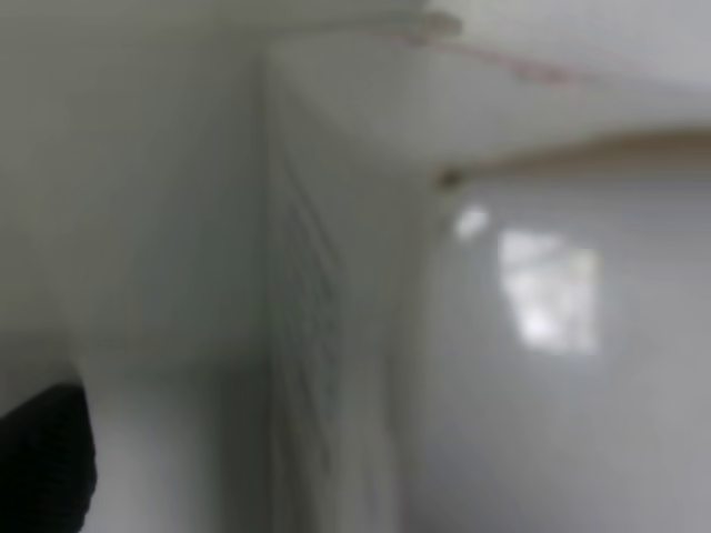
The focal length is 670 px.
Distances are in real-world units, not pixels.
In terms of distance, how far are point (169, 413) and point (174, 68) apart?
5.9 cm

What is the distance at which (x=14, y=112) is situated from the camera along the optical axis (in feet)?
0.317

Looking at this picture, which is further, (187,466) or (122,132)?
(187,466)

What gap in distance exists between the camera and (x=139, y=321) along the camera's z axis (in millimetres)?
114

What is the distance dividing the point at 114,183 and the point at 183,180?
0.010 m

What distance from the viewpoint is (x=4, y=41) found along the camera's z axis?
0.093 metres

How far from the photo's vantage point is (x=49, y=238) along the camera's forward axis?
0.106 metres

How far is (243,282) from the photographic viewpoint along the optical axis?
0.116m

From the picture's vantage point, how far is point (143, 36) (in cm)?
9.7

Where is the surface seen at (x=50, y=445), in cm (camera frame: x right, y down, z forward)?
(-4.6, 2.7, 10.2)

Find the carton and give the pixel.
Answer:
(334, 221)

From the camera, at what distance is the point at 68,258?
108mm

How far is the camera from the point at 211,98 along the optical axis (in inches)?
4.05

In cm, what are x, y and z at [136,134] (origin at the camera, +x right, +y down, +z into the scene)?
(-3.3, -2.0, 10.3)
